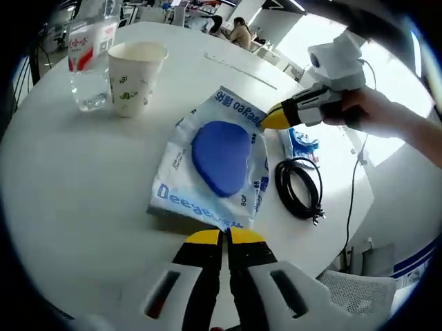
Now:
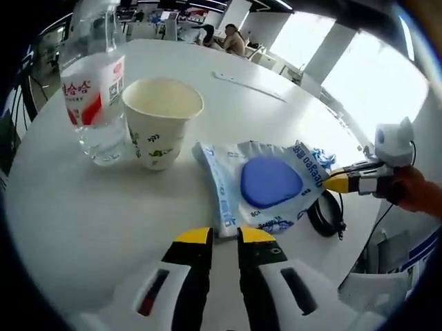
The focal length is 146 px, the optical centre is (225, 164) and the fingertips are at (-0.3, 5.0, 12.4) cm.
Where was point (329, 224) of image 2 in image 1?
[304, 206]
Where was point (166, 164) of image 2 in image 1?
[134, 110]
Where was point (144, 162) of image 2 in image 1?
[117, 108]
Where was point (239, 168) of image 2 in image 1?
[198, 126]
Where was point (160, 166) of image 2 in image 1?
[129, 111]
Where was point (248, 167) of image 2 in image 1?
[207, 127]
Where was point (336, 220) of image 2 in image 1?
[312, 203]
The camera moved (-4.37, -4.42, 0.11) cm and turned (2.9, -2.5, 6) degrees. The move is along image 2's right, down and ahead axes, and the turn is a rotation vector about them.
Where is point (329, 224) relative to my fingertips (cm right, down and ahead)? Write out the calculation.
Match in image 1: (304, 206)
Lens distortion: too large to triangulate
Depth by eye ≈ 18.4 cm
Right of the camera ≈ 17.7 cm
Down from the camera ≈ 10.2 cm
From the fingertips = (right, down, depth) − fingertips = (17.7, 10.2, 18.4) − (-0.3, 5.0, 12.4) = (18.0, 5.2, 6.0) cm
Between the fingers? no
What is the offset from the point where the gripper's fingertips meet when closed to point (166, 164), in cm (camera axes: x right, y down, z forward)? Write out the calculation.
Match in image 1: (134, 110)
Lens distortion: too large to triangulate
Depth by eye ≈ 14.3 cm
Right of the camera ≈ -6.1 cm
Down from the camera ≈ 0.0 cm
From the fingertips = (right, down, depth) − fingertips = (-6.1, 0.0, 14.3) − (-0.3, 5.0, 12.4) = (-5.8, -5.0, 1.9) cm
Between the fingers? no
